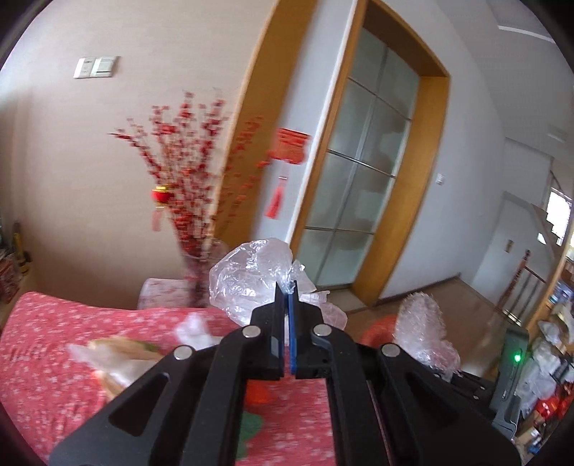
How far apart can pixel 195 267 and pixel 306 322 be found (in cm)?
51.5

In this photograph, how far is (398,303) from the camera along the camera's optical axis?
1911 mm

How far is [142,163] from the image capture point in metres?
0.63

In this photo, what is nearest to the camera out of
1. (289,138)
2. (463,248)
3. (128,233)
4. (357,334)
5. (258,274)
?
(258,274)

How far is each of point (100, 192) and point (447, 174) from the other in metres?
2.29

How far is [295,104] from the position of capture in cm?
77.1

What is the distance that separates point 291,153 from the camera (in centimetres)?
39.7

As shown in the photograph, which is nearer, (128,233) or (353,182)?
(128,233)

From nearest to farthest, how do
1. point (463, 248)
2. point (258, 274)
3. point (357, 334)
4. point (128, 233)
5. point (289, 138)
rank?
point (258, 274) → point (289, 138) → point (128, 233) → point (357, 334) → point (463, 248)

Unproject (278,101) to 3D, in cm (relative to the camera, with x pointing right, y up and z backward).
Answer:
(-2.7, 49.7, -72.0)

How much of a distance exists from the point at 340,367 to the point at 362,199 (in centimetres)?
163.1

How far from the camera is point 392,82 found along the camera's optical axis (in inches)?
47.04

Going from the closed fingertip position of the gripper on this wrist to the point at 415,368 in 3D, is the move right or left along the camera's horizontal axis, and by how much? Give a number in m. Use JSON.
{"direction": "right", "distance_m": 0.046}

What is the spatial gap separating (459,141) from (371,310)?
5.730ft

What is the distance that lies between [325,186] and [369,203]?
464 mm

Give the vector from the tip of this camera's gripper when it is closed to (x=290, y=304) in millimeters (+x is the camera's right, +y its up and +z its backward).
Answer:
(2, 0, 24)

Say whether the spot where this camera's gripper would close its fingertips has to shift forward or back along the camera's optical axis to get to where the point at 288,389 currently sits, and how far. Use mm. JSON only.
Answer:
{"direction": "forward", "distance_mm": 156}

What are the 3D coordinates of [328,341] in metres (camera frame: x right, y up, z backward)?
(0.016, -0.040, -0.074)

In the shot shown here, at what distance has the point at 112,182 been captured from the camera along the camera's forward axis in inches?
23.67

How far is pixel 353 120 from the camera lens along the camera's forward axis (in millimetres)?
1237

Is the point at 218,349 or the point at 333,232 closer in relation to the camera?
the point at 218,349

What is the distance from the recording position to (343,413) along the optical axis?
0.04 meters

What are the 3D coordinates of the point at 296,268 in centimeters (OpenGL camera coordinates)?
(0.6, -2.0, -12.9)

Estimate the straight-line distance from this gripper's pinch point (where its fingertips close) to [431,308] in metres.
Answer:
0.23

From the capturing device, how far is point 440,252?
2031 millimetres

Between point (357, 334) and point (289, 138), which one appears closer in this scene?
point (289, 138)

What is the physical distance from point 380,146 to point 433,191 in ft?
1.90
